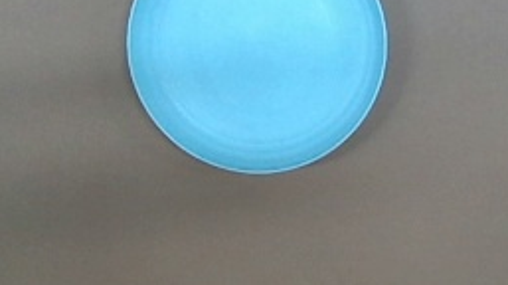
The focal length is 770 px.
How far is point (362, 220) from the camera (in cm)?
62.2
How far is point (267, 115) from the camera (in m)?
0.611
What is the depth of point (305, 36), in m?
0.604
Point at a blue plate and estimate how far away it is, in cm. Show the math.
Pixel: (257, 30)
Endpoints: (129, 44), (386, 44)
Size in pixels = 386 - 129 = 257 px
True size ≈ 20.0 cm
Depth = focal length * true size / size in pixels = 770 * 20.0 / 257 = 59.9 cm
